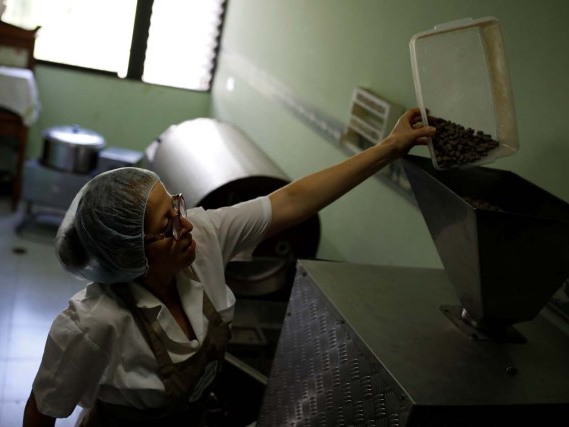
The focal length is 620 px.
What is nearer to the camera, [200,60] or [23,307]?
[23,307]

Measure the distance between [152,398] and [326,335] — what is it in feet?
1.69

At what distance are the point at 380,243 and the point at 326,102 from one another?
1.08 metres

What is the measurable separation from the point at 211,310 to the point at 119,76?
4678mm

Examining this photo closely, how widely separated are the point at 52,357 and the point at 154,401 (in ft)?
1.03

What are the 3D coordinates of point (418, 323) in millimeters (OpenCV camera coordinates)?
(372, 305, 1716)

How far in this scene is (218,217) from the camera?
6.62 feet

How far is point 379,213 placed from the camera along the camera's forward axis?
2942 millimetres

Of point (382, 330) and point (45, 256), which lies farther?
point (45, 256)

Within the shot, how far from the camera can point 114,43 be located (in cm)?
599

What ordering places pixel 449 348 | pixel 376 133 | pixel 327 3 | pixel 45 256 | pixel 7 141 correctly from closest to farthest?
pixel 449 348 → pixel 376 133 → pixel 327 3 → pixel 45 256 → pixel 7 141

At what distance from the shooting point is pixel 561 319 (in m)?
1.93

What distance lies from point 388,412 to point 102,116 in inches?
207

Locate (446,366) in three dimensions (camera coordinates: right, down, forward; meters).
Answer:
(0.40, 0.38, 1.53)

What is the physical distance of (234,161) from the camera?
325 cm

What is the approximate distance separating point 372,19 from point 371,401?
220 centimetres

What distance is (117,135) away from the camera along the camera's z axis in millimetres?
6206

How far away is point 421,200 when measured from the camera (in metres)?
1.76

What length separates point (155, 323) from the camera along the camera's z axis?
1.72 metres

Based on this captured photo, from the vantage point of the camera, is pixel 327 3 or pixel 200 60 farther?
pixel 200 60

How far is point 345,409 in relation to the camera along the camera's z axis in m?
1.62

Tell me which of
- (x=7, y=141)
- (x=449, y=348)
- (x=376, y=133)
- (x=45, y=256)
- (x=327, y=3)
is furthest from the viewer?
(x=7, y=141)

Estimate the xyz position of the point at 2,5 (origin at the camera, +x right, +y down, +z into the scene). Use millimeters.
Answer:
(-2326, -1717, 5181)
